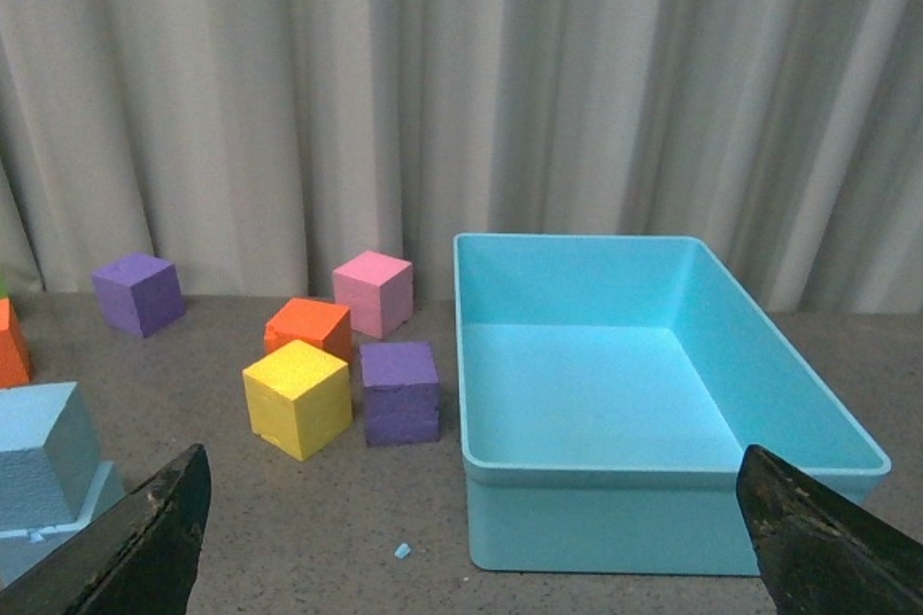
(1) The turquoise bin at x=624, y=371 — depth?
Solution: 60.5 cm
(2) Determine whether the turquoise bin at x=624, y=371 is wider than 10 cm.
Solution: yes
